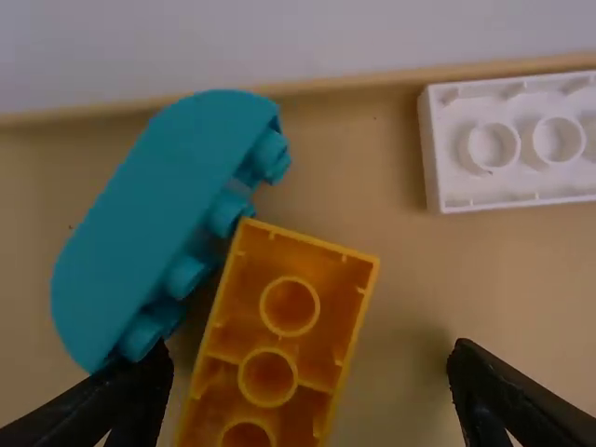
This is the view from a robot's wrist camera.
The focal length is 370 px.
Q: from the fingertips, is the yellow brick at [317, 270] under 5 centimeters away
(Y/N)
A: Y.
